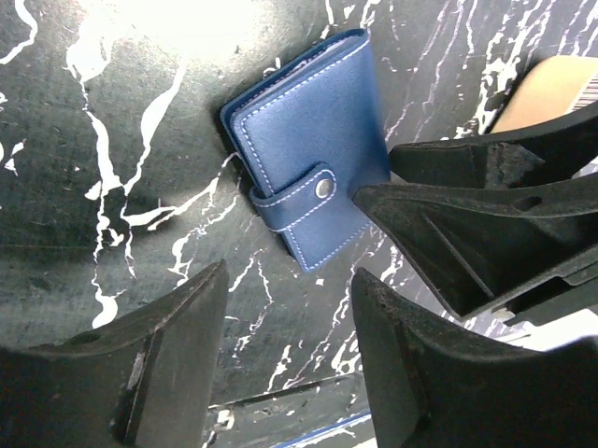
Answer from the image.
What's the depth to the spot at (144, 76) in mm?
129
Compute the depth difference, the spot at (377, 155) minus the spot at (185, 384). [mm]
100
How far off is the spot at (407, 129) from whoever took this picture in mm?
224
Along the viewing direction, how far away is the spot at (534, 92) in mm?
257
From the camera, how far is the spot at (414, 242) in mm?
180
